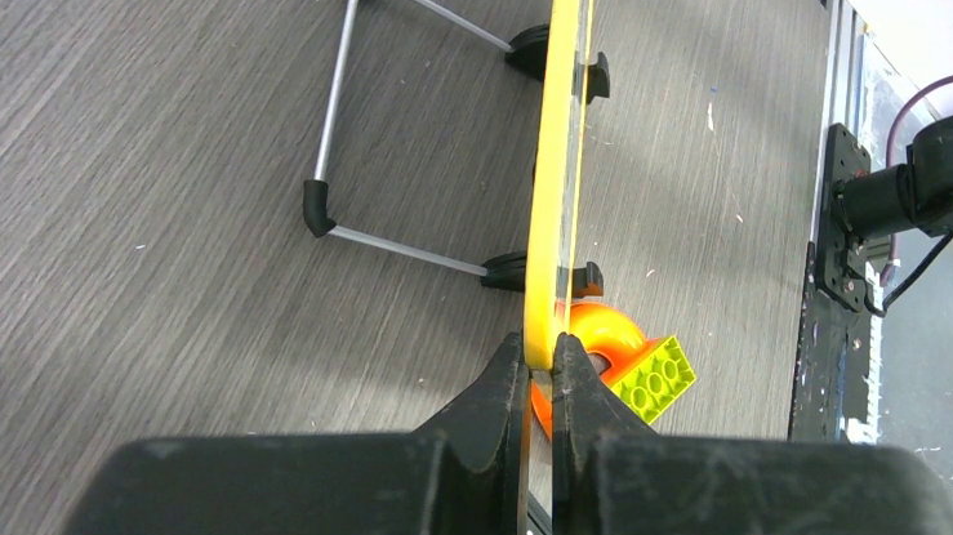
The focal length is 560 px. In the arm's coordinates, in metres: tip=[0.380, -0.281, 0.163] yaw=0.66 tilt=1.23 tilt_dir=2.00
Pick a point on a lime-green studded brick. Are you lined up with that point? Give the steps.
Lime-green studded brick: at (658, 378)
Going straight down, the gripper lands at: (376, 389)
Error right in the picture ≈ 0.159 m
Error up in the picture ≈ 0.012 m
Picture right, in the arm's axes = (cos(yaw), sin(yaw)) = (cos(0.66), sin(0.66)) = (0.790, 0.613)
Picture up, in the arm's axes = (-sin(yaw), cos(yaw)) = (-0.613, 0.790)
Move = error right × picture right + error up × picture up = 0.159 × (0.790, 0.613) + 0.012 × (-0.613, 0.790) = (0.118, 0.107) m
Target = tip + move = (0.380, -0.281) + (0.118, 0.107) = (0.498, -0.174) m
Length of the move = √(0.118² + 0.107²) = 0.159 m
Lined up (within 0.02 m)? 0.159 ≥ 0.02, so no
